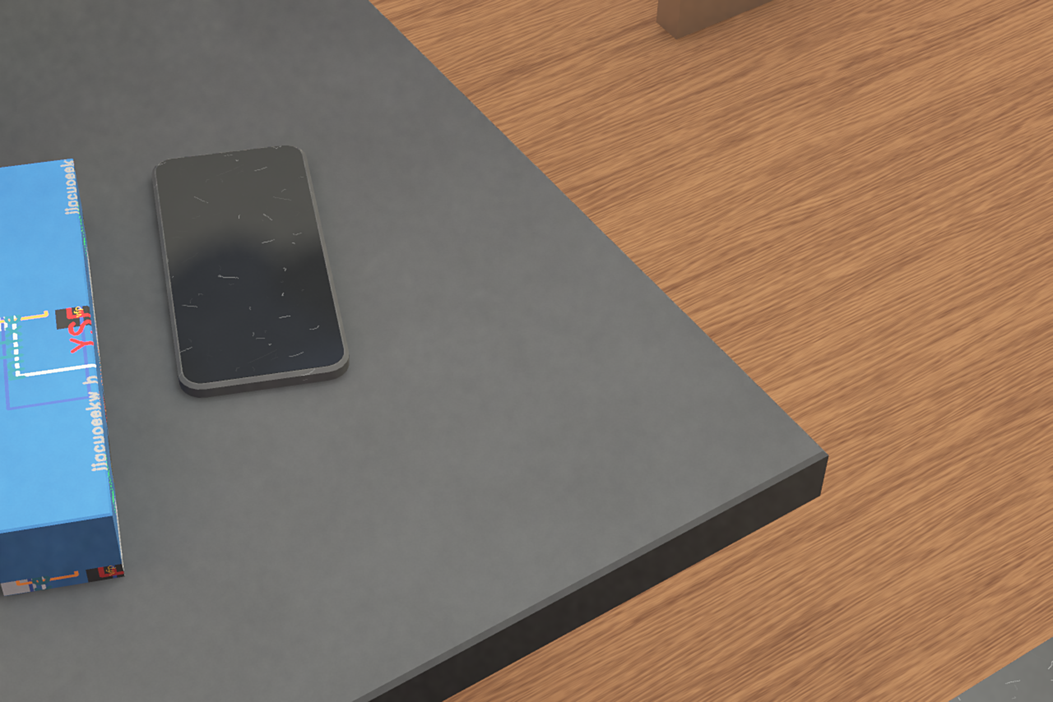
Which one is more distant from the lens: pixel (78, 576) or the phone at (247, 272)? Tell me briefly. It's the phone at (247, 272).
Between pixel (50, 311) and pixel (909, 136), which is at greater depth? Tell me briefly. Pixel (909, 136) is deeper.
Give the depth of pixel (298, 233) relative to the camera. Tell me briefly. Around 33.8 in.
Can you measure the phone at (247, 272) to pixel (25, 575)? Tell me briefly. Straight line: 7.1 in.
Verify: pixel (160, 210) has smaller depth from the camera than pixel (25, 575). No
